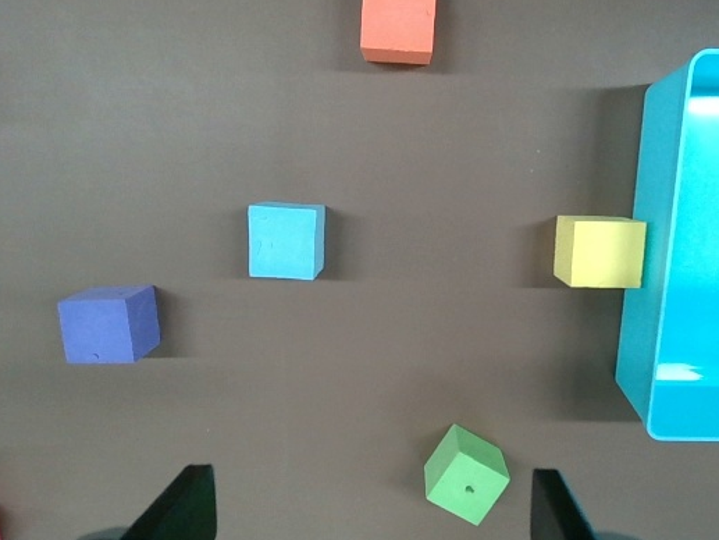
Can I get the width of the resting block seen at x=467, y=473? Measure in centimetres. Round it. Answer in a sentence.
Measured across, the resting block seen at x=467, y=473 comes to 8 centimeters.

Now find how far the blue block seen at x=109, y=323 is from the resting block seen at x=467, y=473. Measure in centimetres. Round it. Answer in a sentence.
The actual distance between the resting block seen at x=467, y=473 and the blue block seen at x=109, y=323 is close to 36 centimeters.

